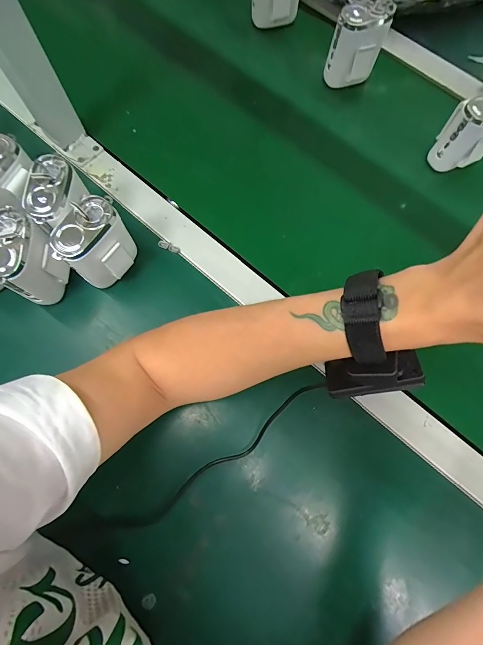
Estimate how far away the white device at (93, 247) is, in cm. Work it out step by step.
Edge pixels: (67, 213), (130, 268)
Actual span ≈ 8.7 cm
Span in the image = √((130 − 67)² + (268 − 213)²) = 84 px
Focal length ≈ 320 px
Distance from the camera = focal length × actual span ÷ span in the image = 320 × 8.7 ÷ 84 = 33.1 cm
